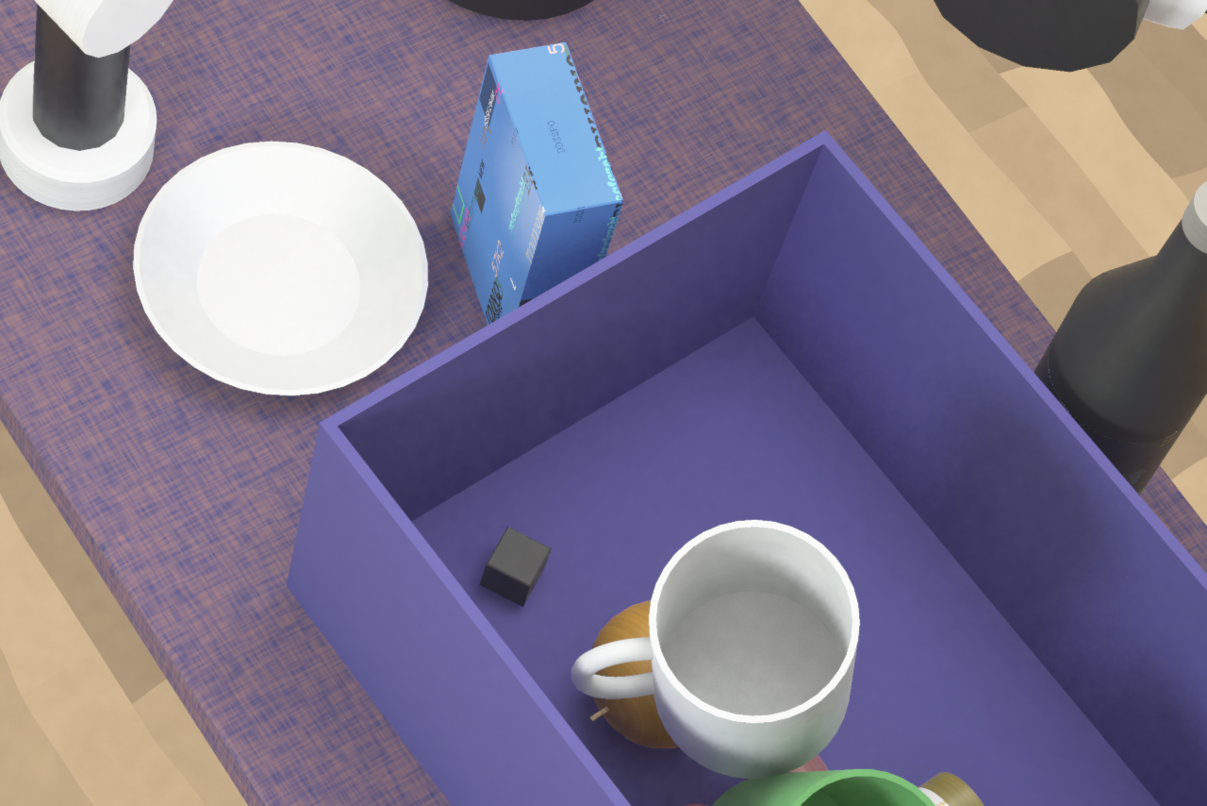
camera range to the mug at (743, 649) = 1.60 metres
measured depth of the block at (515, 566) = 1.69 metres
the box at (532, 181) depth estimate = 1.66 metres
the spot at pixel (1061, 785) depth (from camera) = 1.71 metres
measured depth of the plate at (280, 268) = 1.78 metres
the box at (532, 181) → the plate at (280, 268) length = 0.18 metres
the block at (515, 566) ↔ the mug at (743, 649) distance = 0.14 metres
camera range to the spot at pixel (344, 497) = 1.57 metres
